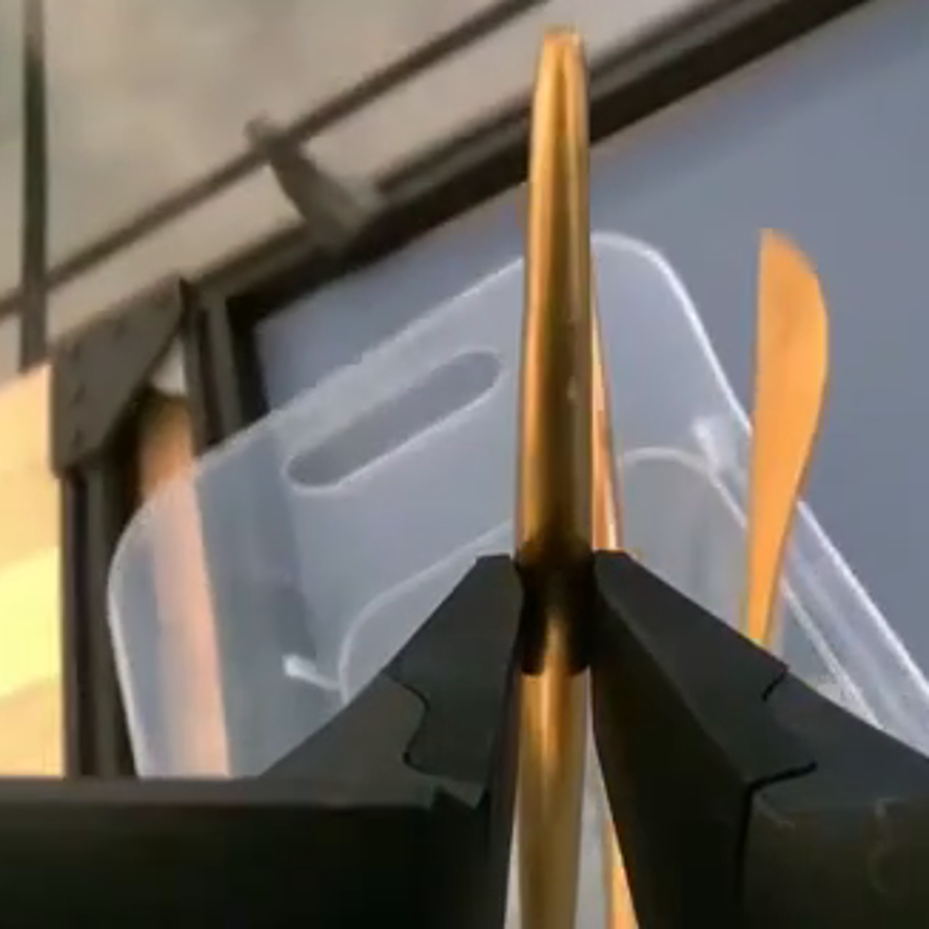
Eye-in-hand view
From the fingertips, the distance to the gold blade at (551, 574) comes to 0.4 in.
